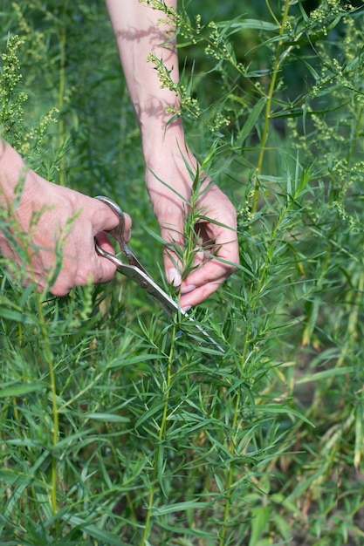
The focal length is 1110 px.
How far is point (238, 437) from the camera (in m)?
1.011
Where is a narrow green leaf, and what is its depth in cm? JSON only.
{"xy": [250, 122], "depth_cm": 104.3}
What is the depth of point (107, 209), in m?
1.017
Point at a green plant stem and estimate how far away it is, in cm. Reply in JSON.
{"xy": [53, 403], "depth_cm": 84.0}
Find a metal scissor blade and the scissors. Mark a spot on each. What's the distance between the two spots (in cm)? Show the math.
Metal scissor blade: pixel (163, 298), depth ≈ 100.2 cm
Scissors: pixel (142, 272), depth ≈ 102.0 cm
Gap across the image ≈ 3.1 cm
Depth gap = 102.0 - 100.2 = 1.8 cm
Total distance = √(gap across the image² + depth gap²) = √(3.1² + 1.8²) = 3.6 cm
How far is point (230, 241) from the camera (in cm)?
102.1
